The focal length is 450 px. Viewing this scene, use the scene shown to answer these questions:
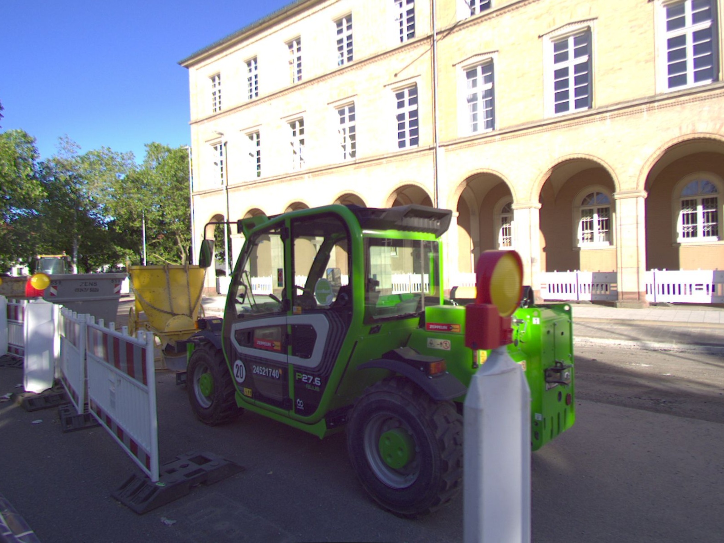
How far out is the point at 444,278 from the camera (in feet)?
11.6

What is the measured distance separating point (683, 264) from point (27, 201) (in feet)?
121

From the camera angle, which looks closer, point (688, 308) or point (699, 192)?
point (688, 308)

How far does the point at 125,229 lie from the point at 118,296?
4004 cm

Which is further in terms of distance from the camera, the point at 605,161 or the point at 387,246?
the point at 605,161

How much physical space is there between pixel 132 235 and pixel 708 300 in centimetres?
5904

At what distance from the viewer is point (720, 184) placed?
49.1ft

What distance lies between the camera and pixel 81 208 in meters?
36.2

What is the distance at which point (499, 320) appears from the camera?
9.28ft

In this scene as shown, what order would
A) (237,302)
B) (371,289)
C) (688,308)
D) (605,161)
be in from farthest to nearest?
(605,161), (688,308), (237,302), (371,289)

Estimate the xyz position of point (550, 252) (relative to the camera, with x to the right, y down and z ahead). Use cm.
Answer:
(55, -5, 135)

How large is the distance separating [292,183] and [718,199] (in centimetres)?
1766

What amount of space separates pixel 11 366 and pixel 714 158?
1948cm

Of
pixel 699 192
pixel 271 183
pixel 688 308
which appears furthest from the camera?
pixel 271 183

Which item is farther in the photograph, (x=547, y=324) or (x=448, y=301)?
(x=448, y=301)

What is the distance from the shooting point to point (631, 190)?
13.6 meters

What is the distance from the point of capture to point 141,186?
43.9 meters

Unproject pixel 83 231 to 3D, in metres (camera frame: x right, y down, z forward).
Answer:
(-24.10, -3.37, 38.03)

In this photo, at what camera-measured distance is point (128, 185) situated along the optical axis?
4227 centimetres

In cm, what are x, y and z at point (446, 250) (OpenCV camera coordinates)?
(66, -16, 359)

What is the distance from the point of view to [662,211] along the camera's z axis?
51.9 ft

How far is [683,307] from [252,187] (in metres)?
18.8

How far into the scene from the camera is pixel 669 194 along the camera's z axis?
51.4ft
